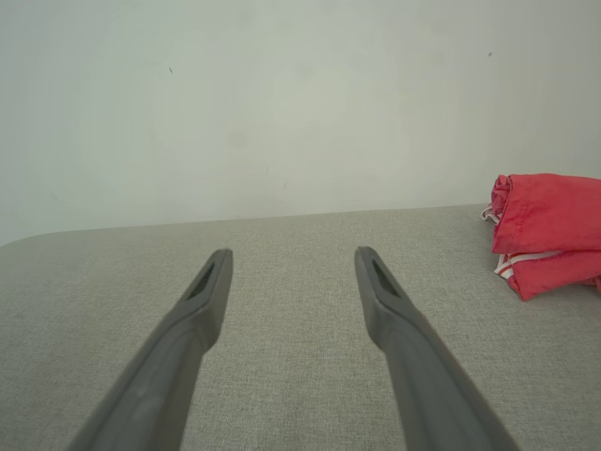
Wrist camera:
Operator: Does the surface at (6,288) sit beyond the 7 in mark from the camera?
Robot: yes
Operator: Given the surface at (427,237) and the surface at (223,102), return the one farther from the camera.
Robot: surface at (223,102)
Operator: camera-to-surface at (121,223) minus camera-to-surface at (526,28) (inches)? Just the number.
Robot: 10.2
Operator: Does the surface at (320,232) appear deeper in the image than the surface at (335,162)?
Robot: no
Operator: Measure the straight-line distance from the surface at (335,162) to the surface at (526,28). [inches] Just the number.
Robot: 14.9
